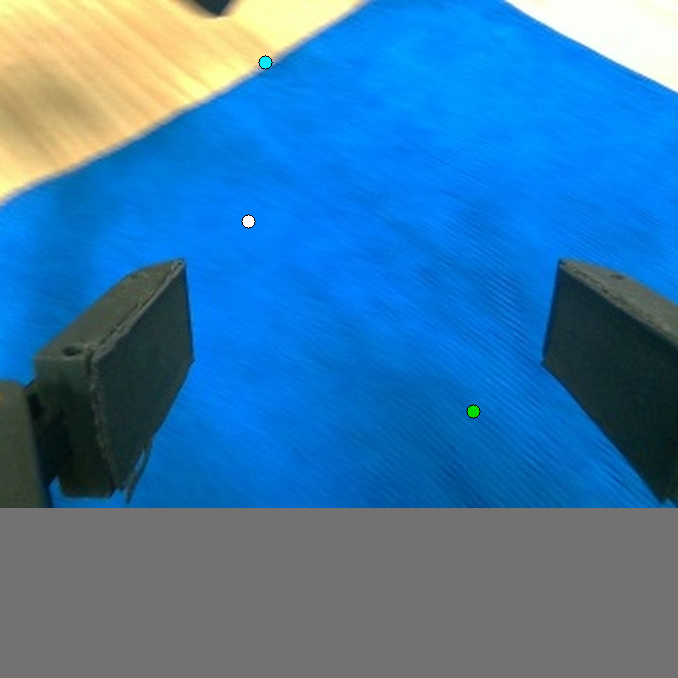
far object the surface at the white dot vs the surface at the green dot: the surface at the white dot
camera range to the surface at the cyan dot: 225 mm
